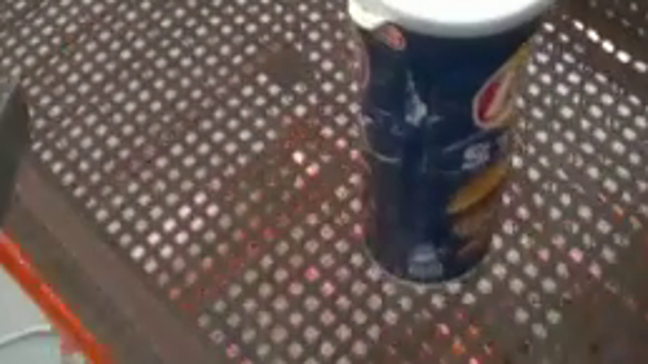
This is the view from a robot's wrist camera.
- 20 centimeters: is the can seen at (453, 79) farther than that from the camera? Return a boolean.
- True
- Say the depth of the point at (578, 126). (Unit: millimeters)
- Depth: 454 millimeters.
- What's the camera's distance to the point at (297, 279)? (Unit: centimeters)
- About 42.4 centimeters from the camera.
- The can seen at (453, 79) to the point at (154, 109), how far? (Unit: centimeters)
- ~25.5 centimeters
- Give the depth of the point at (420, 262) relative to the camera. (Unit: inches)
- Close to 15.3 inches.
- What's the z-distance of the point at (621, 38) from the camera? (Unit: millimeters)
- About 474 millimeters from the camera.
